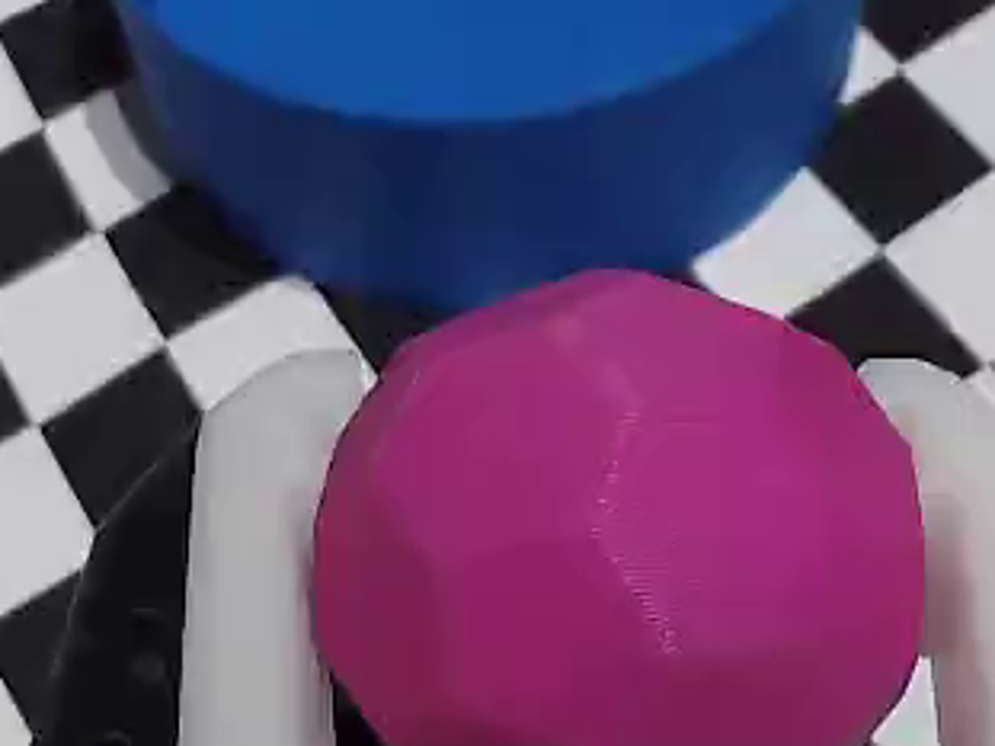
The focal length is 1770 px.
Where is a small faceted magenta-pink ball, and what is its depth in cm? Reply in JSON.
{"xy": [619, 561], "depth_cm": 8.2}
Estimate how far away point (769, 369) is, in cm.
9.3
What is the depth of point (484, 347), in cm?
9.4
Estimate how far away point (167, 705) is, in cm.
8.4
